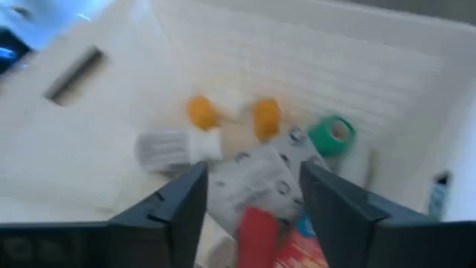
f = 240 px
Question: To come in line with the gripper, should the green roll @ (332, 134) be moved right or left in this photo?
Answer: Left.

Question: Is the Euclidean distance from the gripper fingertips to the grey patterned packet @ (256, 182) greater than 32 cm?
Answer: No.

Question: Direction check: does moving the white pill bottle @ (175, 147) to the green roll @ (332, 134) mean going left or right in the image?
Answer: Right.

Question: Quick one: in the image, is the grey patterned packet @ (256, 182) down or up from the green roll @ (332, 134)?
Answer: Down.

